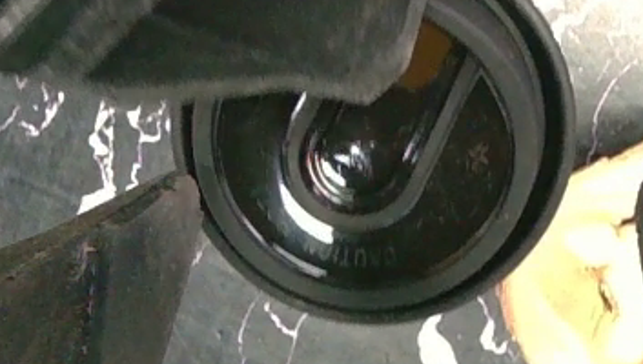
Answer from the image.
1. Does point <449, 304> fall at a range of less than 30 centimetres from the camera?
yes
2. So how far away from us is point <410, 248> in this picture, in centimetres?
16.7 centimetres
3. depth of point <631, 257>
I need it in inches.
10.8 inches
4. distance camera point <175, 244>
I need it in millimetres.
149 millimetres
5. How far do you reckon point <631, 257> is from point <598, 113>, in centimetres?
5.4 centimetres
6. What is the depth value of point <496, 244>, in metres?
0.163 metres
